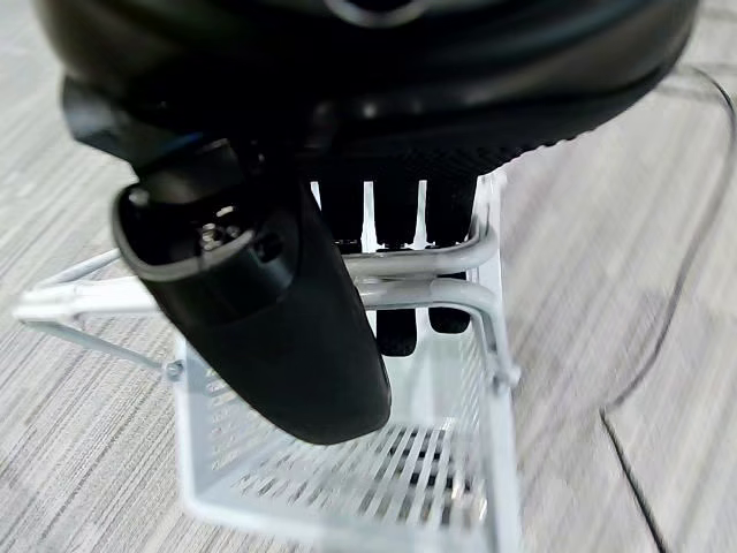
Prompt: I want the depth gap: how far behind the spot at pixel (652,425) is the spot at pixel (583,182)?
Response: 131 millimeters

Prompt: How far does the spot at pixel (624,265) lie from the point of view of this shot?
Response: 619 millimeters

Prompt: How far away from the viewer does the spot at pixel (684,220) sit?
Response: 630 millimeters

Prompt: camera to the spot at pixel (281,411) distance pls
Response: 78 millimeters

